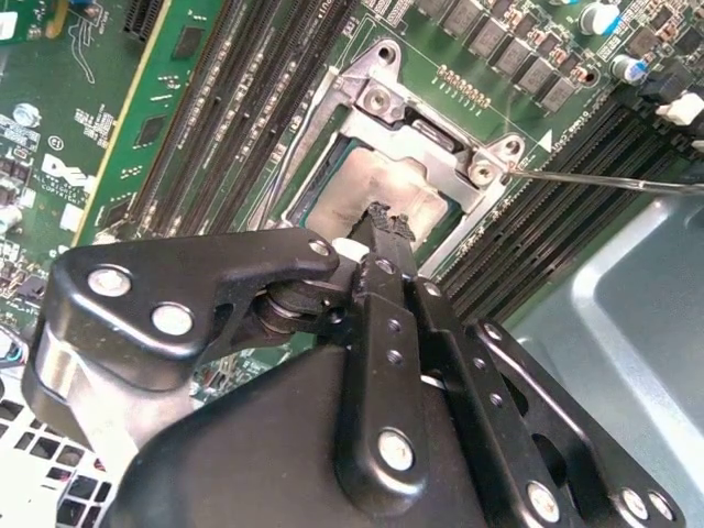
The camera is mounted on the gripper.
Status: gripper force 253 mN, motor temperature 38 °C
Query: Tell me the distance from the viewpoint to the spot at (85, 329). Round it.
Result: 6 cm.
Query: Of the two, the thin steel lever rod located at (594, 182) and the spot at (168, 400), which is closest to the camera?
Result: The spot at (168, 400).
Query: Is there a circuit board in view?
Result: Yes, there is.
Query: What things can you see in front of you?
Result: Motherboard, processor in its socket, memory slots, metal levers, grey panel
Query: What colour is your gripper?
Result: Black
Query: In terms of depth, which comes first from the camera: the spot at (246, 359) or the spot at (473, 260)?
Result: The spot at (473, 260).
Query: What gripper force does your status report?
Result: 253 mN
